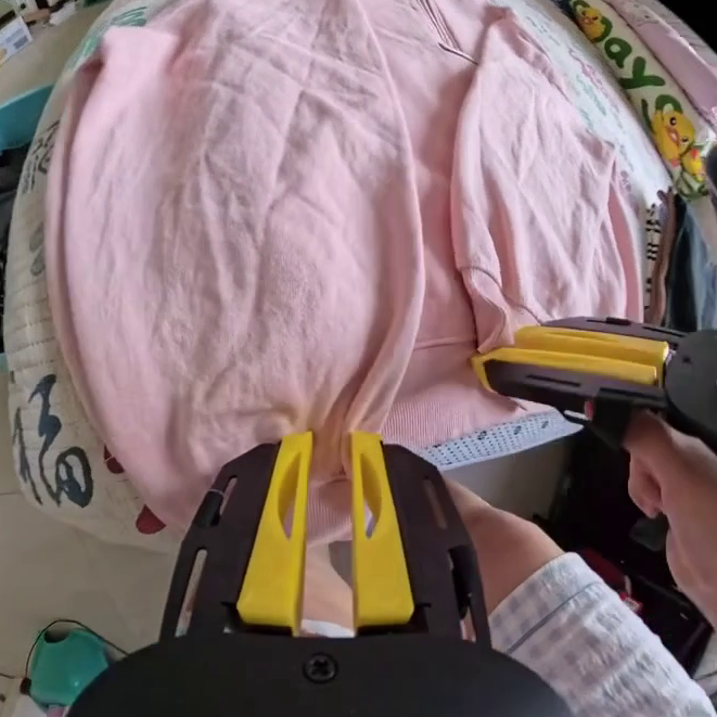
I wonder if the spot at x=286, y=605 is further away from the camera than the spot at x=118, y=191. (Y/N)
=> N
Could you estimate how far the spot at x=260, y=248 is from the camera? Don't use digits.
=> sixteen centimetres
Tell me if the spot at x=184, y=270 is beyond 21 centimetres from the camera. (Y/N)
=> N
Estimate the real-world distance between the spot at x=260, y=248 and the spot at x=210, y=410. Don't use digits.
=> nine centimetres
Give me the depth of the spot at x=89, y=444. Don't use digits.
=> fifteen centimetres
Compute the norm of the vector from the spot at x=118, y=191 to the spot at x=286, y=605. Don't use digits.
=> twenty-three centimetres
